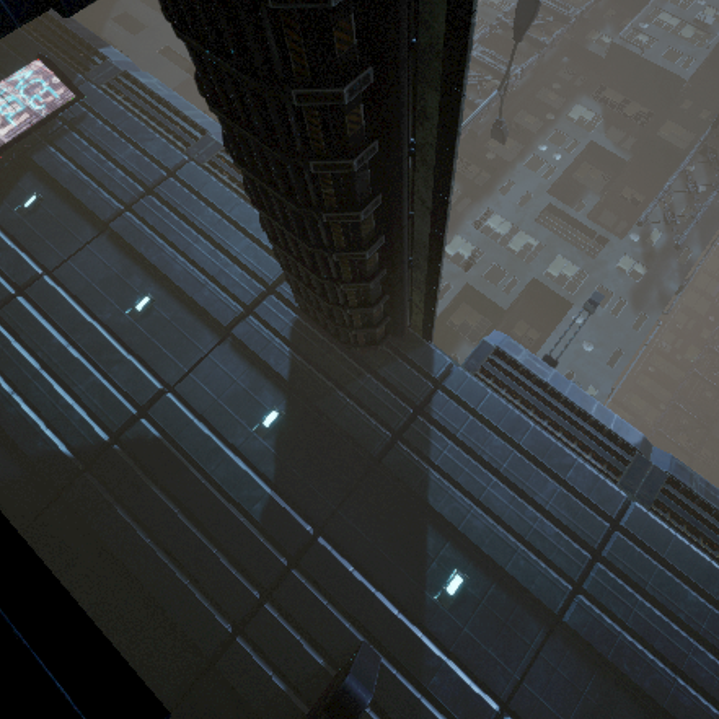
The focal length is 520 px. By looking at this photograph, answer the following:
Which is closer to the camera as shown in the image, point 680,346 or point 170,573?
point 170,573

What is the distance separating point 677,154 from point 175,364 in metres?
36.2

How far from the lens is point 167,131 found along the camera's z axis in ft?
65.3

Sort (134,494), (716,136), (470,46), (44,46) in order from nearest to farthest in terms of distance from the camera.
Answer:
1. (470,46)
2. (134,494)
3. (44,46)
4. (716,136)

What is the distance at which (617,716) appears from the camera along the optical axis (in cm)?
1270

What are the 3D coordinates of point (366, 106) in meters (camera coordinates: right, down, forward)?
(0.10, -3.68, 7.23)

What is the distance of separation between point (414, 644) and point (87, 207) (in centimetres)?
1679

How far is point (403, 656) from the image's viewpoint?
526 inches

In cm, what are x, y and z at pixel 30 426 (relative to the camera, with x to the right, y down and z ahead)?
(-909, 173, 1604)

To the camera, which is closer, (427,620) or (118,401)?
(427,620)

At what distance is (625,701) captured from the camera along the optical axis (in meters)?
12.8

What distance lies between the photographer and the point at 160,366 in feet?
54.2

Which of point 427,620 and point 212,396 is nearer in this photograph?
point 427,620

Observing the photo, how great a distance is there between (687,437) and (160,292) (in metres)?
54.5

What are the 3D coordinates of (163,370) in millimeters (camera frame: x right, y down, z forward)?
(-5733, 230, 16447)

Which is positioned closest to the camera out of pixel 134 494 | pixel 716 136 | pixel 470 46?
pixel 470 46

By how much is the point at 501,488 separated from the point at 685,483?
5.37m

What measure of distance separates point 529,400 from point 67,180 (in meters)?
17.3

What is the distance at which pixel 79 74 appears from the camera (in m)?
20.6

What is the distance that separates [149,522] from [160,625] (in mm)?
2428

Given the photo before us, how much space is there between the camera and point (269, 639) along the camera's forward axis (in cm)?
1376

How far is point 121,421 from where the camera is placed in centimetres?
1584

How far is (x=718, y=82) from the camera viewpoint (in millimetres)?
35311
